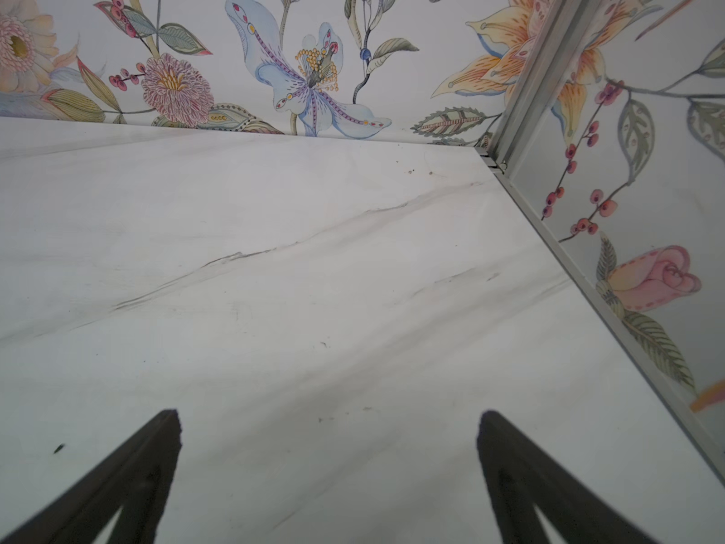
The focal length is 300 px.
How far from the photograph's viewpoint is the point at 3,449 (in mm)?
134

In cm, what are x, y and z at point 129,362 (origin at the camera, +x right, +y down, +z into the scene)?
(-14.3, 5.2, 17.3)

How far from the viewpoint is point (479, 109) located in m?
0.455

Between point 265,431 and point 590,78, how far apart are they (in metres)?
0.486

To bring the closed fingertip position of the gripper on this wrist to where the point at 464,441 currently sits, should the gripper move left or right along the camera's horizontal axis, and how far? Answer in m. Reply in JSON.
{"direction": "right", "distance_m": 0.067}

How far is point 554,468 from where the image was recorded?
5.32 inches

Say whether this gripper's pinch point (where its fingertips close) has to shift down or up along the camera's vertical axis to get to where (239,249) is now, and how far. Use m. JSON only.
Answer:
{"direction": "up", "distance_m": 0.065}

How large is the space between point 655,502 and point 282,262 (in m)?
0.259

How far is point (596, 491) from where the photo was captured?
0.180m

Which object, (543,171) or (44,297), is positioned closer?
(44,297)

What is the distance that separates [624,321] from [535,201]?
182mm

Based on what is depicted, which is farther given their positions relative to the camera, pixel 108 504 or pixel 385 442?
pixel 385 442

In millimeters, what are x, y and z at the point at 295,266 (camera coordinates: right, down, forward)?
(-56, -5, 247)

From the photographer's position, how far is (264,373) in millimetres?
185

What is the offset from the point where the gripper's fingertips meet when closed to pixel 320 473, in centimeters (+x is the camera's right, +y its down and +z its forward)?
(-1.2, 4.9, 6.2)

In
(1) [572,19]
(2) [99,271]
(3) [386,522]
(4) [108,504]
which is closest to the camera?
(4) [108,504]

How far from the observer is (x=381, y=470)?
165mm

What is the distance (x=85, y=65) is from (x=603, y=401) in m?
0.609

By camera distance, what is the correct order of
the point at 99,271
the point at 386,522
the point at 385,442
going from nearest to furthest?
the point at 386,522, the point at 385,442, the point at 99,271

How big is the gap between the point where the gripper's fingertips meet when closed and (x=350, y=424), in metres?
0.087

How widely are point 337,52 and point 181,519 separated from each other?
44.3 centimetres

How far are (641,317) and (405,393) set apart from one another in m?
0.275

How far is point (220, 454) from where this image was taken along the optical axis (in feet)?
0.505

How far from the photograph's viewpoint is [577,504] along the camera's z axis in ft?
0.237

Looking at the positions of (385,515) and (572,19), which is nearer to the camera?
(385,515)

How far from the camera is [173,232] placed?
0.247 meters

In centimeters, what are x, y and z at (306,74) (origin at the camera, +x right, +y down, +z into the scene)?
(-7.6, -24.4, 38.7)
